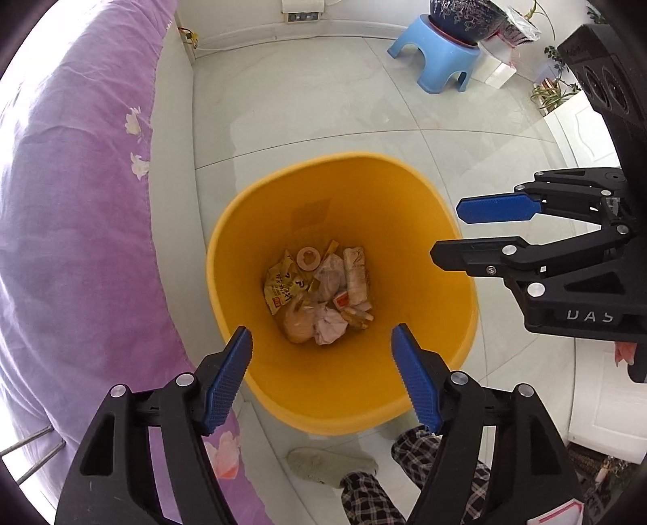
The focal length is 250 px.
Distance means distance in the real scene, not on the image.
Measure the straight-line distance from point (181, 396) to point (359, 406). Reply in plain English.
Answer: In the real scene, point (181, 396) and point (359, 406) are separated by 16.6 cm, point to point.
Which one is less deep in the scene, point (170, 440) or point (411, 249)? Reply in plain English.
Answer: In the comparison between point (170, 440) and point (411, 249), the closer to the camera is point (170, 440).
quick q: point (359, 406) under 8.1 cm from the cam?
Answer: Nope
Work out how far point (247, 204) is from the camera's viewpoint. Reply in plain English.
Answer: The camera is separated from point (247, 204) by 18.7 cm.
